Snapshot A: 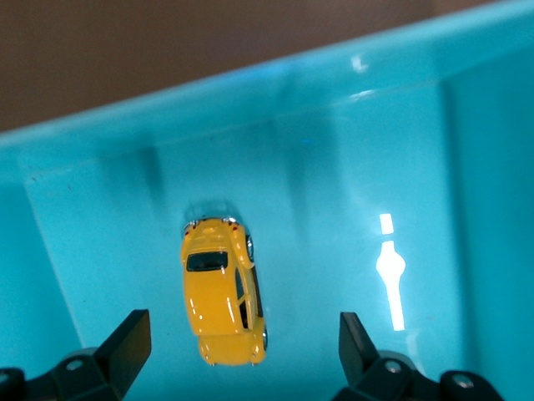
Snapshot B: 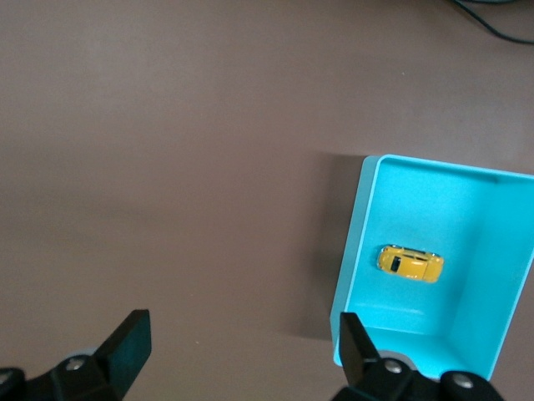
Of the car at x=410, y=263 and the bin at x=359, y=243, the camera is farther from the car.
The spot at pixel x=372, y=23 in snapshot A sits 0.19 metres from the camera.
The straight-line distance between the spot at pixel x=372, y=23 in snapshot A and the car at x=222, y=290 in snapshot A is 0.18 metres.
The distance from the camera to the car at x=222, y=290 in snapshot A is 0.19 metres.
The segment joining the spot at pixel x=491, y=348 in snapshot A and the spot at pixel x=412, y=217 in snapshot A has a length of 0.10 metres.
